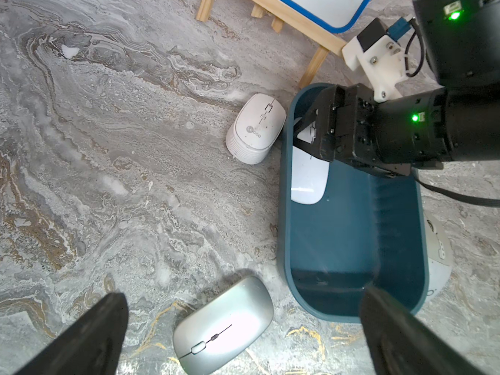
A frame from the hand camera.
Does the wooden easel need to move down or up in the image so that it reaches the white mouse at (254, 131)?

Down

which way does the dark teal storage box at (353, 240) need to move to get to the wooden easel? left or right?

Left

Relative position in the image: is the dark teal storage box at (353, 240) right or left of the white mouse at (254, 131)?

Right

